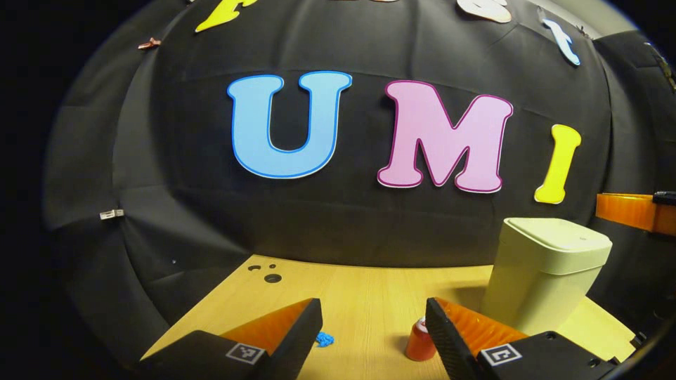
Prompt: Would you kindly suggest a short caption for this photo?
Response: Gripper above a table with colourful letters behind

Prompt: The cream desktop bin at pixel (537, 279) vs the small blue crumpled paper at pixel (325, 339): is the first one nearer the camera? (Y/N)
Response: Y

Prompt: Taking the spot at (281, 50) as the reference, how far behind it is the spot at (471, 238) in depth (centimetres)?
Response: Around 7.8 cm

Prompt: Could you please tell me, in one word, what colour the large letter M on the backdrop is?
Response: Pink

Prompt: what is distance of the spot at (285, 168) to the camera
I need it in centimetres.
Response: Around 58.0 cm

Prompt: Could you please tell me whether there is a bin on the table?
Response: Yes, there is a bin on the table.

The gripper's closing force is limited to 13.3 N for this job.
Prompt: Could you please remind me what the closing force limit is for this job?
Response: 13.3 N

Prompt: Which is farther out, the spot at (410, 244) or the red pop can at pixel (419, 343)?
Response: The spot at (410, 244)

